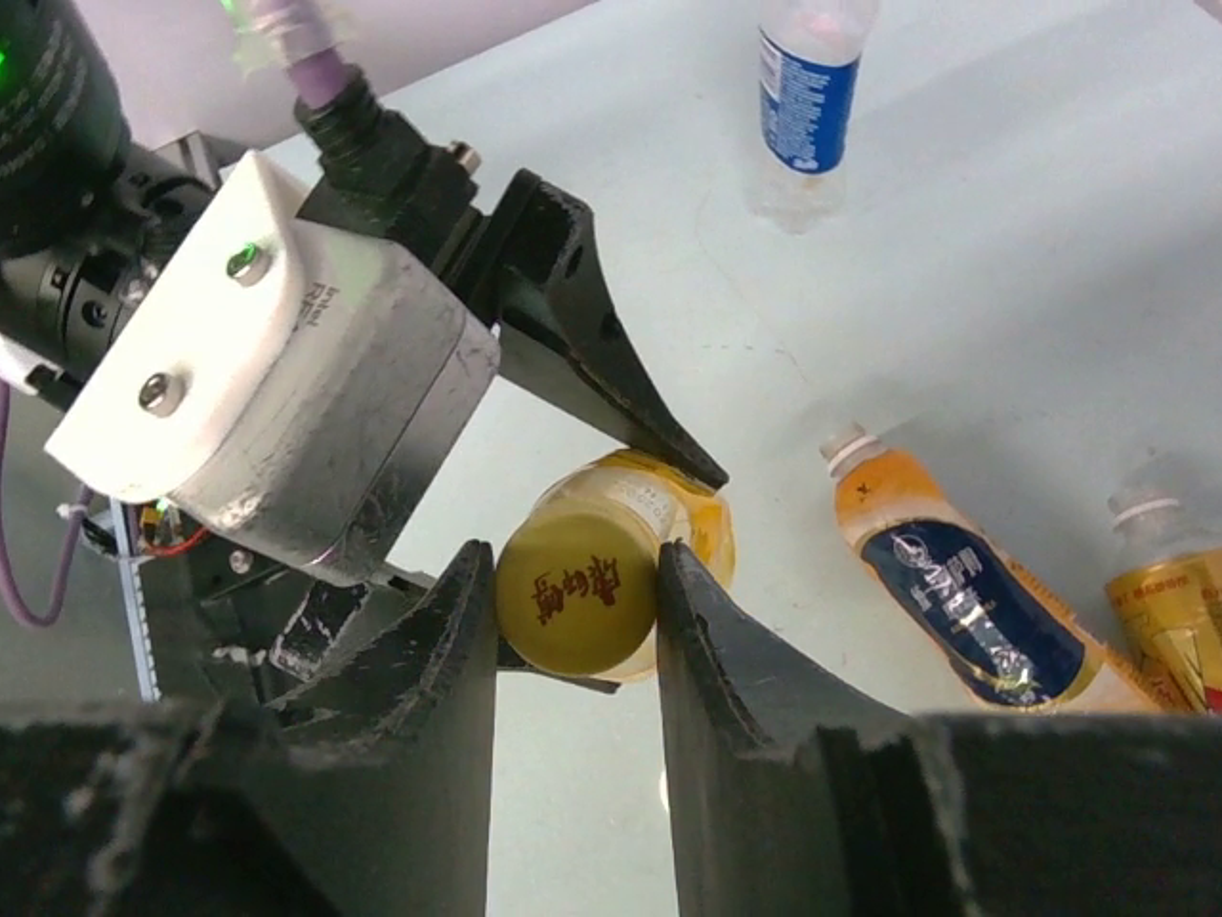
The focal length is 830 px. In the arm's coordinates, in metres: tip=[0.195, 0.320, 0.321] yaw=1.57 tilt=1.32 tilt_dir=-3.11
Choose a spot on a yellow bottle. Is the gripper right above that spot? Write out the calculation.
Yellow bottle: pixel (573, 535)
Spot straight below the gripper: (579, 558)
Error right in the image ≈ 0.001 m
Error up in the image ≈ -0.001 m
Image right, in the arm's axes = (cos(yaw), sin(yaw)) = (cos(1.57), sin(1.57)) = (0.001, 1.000)
Image up, in the arm's axes = (-sin(yaw), cos(yaw)) = (-1.000, 0.001)
Move = error right × image right + error up × image up = 0.001 × (0.001, 1.000) + (-0.001) × (-1.000, 0.001) = (0.001, 0.001) m
Goal = tip + move = (0.195, 0.320) + (0.001, 0.001) = (0.196, 0.321) m
Length of the move = √(0.001² + 0.001²) = 0.001 m
Lined up (within 0.02 m)? 0.001 < 0.02, so yes
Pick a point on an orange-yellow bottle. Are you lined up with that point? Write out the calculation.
Orange-yellow bottle: pixel (1030, 663)
Spot straight below the gripper: (579, 558)
Error right in the image ≈ 0.162 m
Error up in the image ≈ 0.024 m (as if seen from straight overhead; perspective puts the point's pixel below the landing spot)
Image right, in the arm's axes = (cos(yaw), sin(yaw)) = (cos(1.57), sin(1.57)) = (0.001, 1.000)
Image up, in the arm's axes = (-sin(yaw), cos(yaw)) = (-1.000, 0.001)
Move = error right × image right + error up × image up = 0.162 × (0.001, 1.000) + 0.024 × (-1.000, 0.001) = (-0.024, 0.162) m
Goal = tip + move = (0.195, 0.320) + (-0.024, 0.162) = (0.171, 0.482) m
Length of the move = √((-0.024)² + 0.162²) = 0.164 m
Lined up (within 0.02 m)? 0.164 ≥ 0.02, so no
